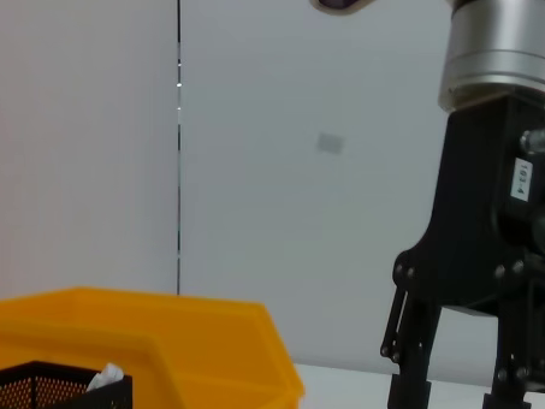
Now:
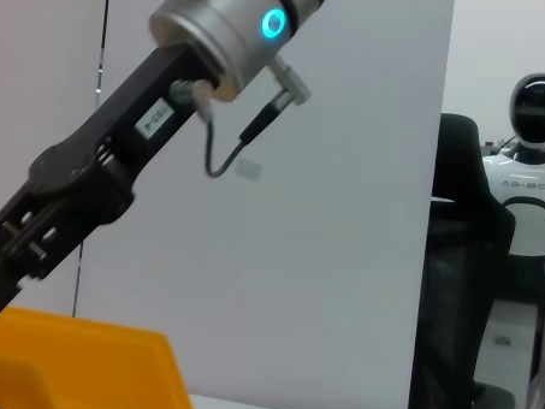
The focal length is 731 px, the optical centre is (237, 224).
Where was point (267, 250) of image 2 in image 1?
[356, 219]
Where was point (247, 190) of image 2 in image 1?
[330, 163]
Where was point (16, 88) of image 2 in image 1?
[105, 90]
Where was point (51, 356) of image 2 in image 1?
[162, 331]
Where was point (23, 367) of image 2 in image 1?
[139, 337]
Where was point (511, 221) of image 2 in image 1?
out of view
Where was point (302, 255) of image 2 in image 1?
[391, 221]
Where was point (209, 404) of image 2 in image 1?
[314, 371]
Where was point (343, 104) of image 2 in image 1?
[419, 67]
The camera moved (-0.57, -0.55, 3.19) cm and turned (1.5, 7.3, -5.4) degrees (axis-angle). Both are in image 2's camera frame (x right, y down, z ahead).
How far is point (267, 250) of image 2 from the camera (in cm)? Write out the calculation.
Same point in image 1: (356, 219)
Lens distortion: small
Corrected for the turn = (356, 219) rotated by (-1.5, -7.3, 5.4) degrees = (261, 245)
Disparity in x = 261 - 267 = -6 px, too small to triangulate
Estimated depth ~ 82.5 cm
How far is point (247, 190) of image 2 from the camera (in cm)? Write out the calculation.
Same point in image 1: (330, 163)
Lens distortion: small
Corrected for the turn = (330, 163) rotated by (-1.5, -7.3, 5.4) degrees = (241, 187)
Disparity in x = 241 - 247 = -6 px, too small to triangulate
Estimated depth ~ 83.2 cm
